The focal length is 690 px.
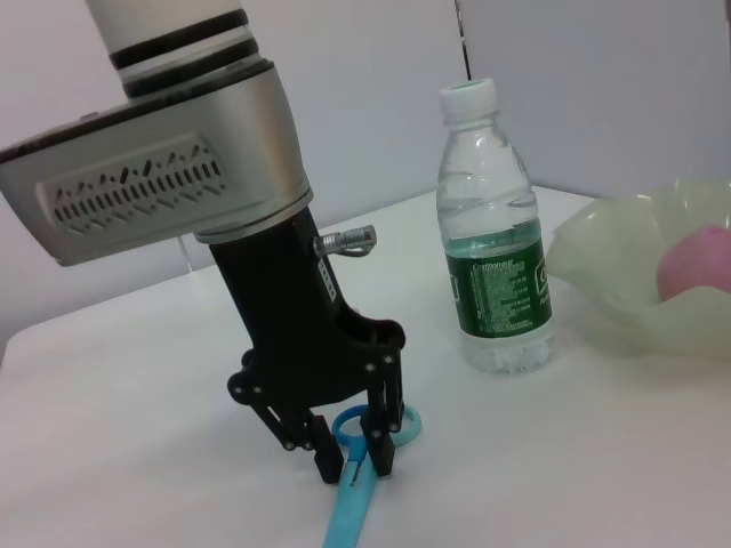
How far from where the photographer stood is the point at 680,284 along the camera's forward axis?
1.430 ft

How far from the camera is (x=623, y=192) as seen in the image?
685 millimetres

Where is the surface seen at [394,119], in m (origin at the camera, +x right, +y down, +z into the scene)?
(0.027, -0.196, 0.870)

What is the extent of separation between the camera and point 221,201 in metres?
0.263

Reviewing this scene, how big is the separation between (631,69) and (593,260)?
0.231 m

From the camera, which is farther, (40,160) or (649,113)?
(649,113)

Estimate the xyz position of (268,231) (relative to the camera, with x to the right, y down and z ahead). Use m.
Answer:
(-0.043, -0.018, 0.285)

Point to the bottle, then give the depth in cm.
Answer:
[493, 263], 40.5 cm

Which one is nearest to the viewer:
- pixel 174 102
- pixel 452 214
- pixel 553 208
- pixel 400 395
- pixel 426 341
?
pixel 174 102

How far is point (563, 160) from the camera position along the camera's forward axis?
763 mm

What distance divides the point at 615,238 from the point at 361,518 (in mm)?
287

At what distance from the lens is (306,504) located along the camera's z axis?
0.366 meters

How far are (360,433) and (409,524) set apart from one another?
3.47 inches

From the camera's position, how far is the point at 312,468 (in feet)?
1.291

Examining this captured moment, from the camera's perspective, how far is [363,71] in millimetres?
838

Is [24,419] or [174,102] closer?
[174,102]

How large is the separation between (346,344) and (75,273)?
1.867 ft

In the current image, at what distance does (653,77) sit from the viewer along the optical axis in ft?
1.960

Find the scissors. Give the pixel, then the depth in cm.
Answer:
[348, 520], 34.0 cm
